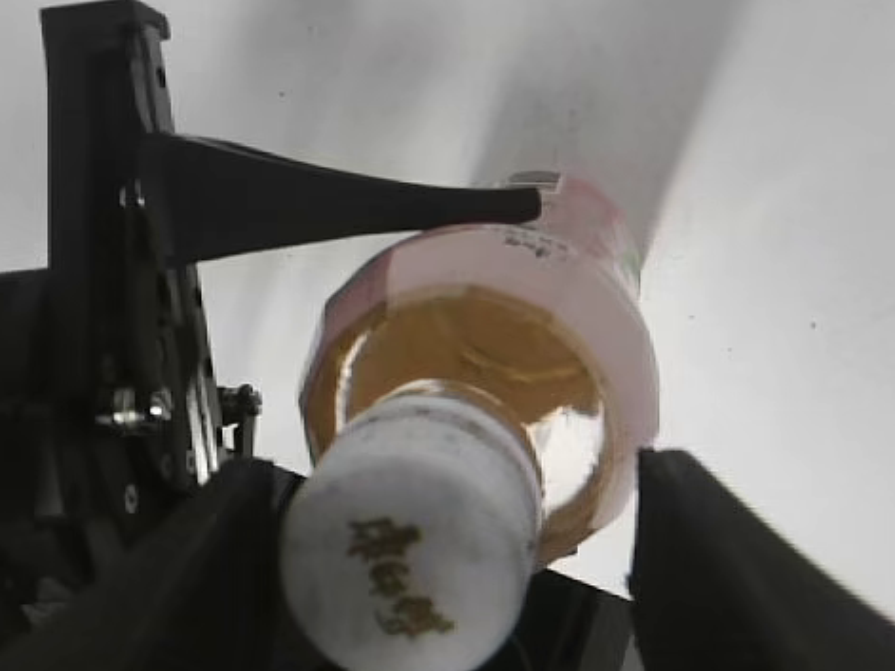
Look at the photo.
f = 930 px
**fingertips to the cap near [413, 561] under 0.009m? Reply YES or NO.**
NO

